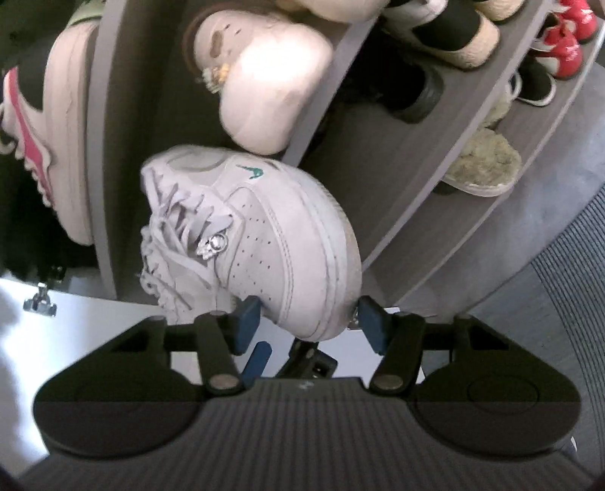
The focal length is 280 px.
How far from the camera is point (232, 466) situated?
0.124 ft

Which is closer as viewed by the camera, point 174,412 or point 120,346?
point 174,412

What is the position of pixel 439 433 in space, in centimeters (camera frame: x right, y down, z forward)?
(2.5, 3.5, 4.2)

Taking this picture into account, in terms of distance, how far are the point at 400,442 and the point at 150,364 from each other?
6.2cm

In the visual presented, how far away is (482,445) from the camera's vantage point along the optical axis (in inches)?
1.47

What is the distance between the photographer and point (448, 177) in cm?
30.8

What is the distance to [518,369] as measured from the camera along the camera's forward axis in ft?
0.18

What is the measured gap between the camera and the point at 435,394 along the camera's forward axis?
0.05m

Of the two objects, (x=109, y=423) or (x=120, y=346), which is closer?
(x=109, y=423)

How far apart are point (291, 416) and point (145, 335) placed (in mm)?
59

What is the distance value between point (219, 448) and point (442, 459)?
4.1cm

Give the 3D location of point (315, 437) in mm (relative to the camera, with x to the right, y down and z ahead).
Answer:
(1, 34, 44)

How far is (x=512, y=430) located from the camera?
0.04 metres

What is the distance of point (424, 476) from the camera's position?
0.112ft

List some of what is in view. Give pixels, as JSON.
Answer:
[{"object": "fuzzy slipper", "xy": [484, 166]}, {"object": "pink-and-white sneaker", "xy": [57, 132]}, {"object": "ribbed grey mat", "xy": [567, 272]}, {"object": "held shoe", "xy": [265, 83]}]

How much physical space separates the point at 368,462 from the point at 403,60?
0.41 meters

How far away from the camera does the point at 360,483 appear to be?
3.5 cm
